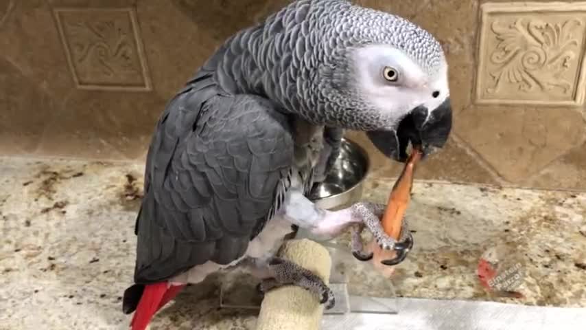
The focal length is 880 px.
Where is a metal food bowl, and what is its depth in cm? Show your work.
Location: (343, 179)
Endpoints: (325, 208), (361, 148)
Size in the image = sqrt((361 - 325)**2 + (208 - 148)**2) = 70 px
Actual size ~ 6.6 cm
Distance = focal length * actual size / size in the image = 880 * 6.6 / 70 = 83.0 cm
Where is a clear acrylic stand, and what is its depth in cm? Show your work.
Location: (343, 284)
Endpoints: (221, 287), (391, 282)
Size in the image = sqrt((391 - 221)**2 + (287 - 282)**2) = 170 px
Actual size ~ 14.7 cm
Distance = focal length * actual size / size in the image = 880 * 14.7 / 170 = 76.1 cm
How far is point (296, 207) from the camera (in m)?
0.67
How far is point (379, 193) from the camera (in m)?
0.88
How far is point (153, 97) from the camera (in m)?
0.90
